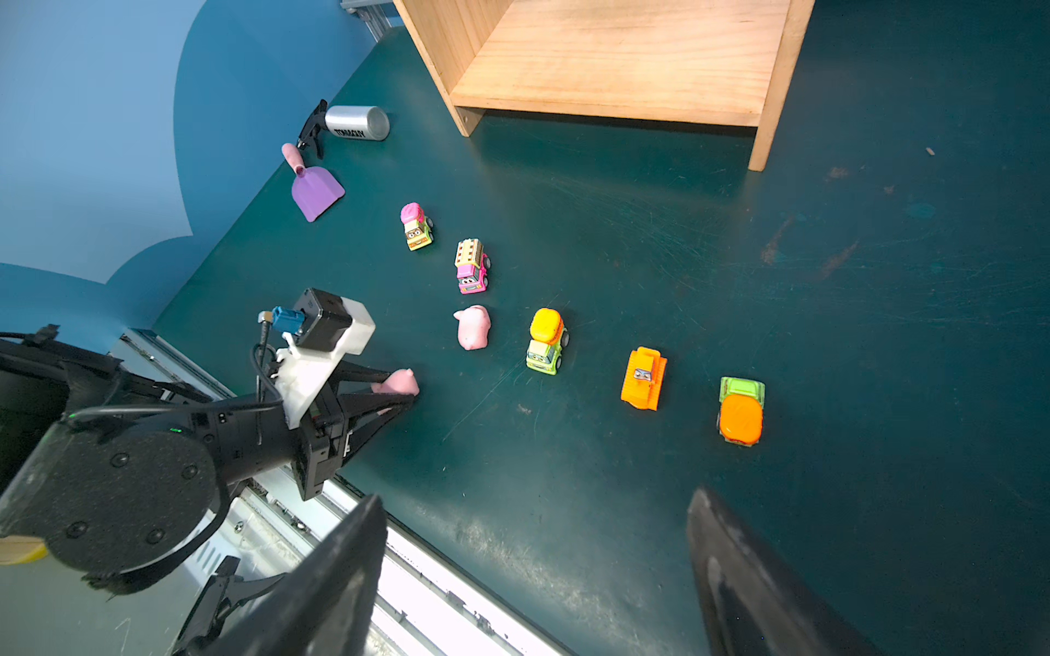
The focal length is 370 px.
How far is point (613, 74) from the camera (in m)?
0.409
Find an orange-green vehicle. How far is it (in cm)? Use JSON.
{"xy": [548, 331], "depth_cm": 32.6}
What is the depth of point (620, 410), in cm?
31.5
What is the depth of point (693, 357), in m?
0.316
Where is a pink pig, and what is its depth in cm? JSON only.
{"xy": [476, 324], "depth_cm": 36.6}
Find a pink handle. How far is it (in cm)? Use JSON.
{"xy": [290, 151], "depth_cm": 63.5}
